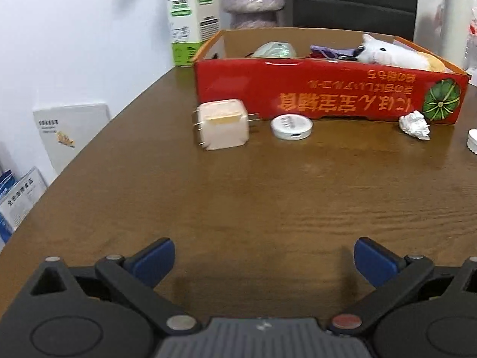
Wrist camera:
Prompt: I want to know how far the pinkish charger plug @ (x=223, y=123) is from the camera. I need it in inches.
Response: 9.6 in

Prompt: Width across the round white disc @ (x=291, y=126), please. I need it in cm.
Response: 4.0 cm

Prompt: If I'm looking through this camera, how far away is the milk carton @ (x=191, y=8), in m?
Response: 0.416 m

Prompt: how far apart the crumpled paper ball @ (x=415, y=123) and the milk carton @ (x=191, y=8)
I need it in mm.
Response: 394 mm

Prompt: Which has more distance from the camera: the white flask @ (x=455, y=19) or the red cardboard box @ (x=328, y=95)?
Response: The white flask

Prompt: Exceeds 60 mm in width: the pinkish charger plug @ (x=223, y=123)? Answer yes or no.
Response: No

